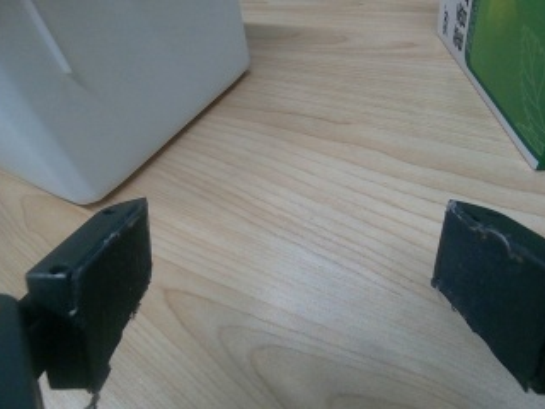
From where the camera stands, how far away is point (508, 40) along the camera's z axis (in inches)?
6.53

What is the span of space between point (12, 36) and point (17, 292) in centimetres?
10.9

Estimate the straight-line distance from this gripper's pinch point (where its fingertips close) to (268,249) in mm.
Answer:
46

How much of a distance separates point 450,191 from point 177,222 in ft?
0.40

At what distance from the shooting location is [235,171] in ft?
0.64

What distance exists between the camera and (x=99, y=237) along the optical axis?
0.07 meters

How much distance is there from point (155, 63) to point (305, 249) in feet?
0.41

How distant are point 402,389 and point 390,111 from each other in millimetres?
145

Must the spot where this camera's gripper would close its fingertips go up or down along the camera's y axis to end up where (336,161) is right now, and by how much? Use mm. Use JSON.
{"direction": "up", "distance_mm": 28}

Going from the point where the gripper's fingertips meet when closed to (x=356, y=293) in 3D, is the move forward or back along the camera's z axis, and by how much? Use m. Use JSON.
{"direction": "forward", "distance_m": 0.023}

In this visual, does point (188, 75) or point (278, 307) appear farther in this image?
point (188, 75)

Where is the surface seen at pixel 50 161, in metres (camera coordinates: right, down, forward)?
(-0.103, -0.020, 0.166)

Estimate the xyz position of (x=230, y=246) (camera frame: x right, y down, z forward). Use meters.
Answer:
(-0.018, 0.018, 0.161)

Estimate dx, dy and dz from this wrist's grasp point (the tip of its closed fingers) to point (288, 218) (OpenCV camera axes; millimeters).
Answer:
(3, 0, 53)

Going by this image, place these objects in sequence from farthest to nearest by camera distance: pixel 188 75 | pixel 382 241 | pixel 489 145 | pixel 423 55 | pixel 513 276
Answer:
pixel 423 55 > pixel 188 75 > pixel 489 145 > pixel 382 241 > pixel 513 276

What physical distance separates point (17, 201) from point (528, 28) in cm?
26.7

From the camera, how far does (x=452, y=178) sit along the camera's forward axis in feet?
0.55

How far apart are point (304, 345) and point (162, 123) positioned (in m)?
0.14

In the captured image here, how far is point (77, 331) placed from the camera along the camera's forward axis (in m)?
0.06

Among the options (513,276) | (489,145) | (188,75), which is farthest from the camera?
(188,75)

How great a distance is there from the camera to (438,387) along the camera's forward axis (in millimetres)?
111

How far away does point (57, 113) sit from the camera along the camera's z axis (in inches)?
6.11

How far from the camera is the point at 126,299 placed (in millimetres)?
80

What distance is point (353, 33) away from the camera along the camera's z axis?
281 mm

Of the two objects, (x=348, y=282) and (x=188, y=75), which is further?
(x=188, y=75)

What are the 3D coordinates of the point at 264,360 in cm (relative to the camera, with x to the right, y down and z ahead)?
(-0.3, 5.3, 12.5)

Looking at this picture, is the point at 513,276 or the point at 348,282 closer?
the point at 513,276
